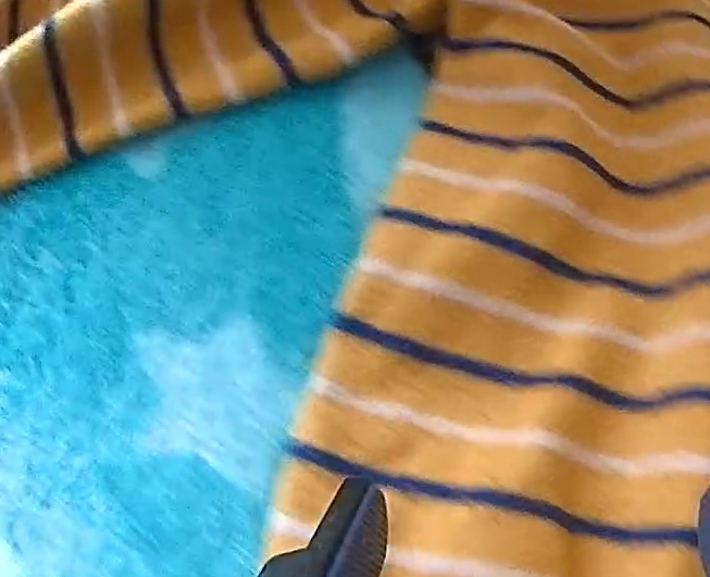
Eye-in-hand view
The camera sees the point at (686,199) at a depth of 0.19 m.
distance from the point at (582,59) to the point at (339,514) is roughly 0.18 m
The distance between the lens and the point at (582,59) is 0.21 m.
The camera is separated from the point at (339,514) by 0.10 m.
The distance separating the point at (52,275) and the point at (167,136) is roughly 0.06 m.
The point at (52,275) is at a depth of 0.19 m.
